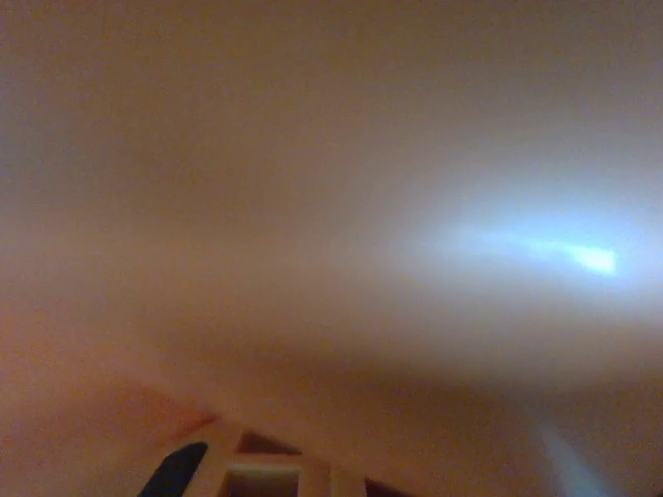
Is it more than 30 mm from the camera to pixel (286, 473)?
Yes
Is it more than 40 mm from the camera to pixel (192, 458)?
Yes
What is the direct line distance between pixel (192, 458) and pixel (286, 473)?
Just about 14 mm.
